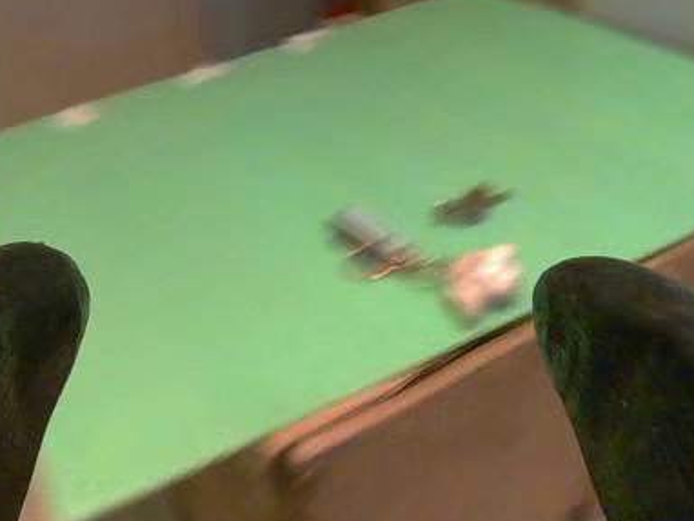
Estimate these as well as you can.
How wide do my fingers need to spread to hold the white plush charm located at 485,276?
A) 4.5 centimeters
B) 1.7 centimeters
C) 2.8 centimeters
A
Looking at this photo, what's the depth of the white plush charm located at 485,276?
A) 25.5 centimeters
B) 41.6 centimeters
B
